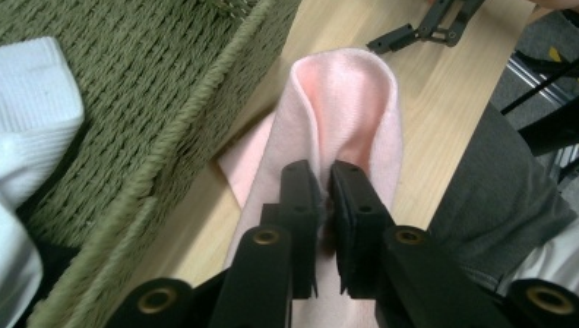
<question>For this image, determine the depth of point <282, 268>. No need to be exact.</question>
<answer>~6 cm</answer>
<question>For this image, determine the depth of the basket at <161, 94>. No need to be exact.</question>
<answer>~24 cm</answer>
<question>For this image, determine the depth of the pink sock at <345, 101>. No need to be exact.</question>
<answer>~13 cm</answer>
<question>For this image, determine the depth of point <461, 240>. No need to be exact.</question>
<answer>~39 cm</answer>
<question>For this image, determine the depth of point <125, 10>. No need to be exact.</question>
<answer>~24 cm</answer>
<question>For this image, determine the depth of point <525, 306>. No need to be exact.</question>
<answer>~5 cm</answer>
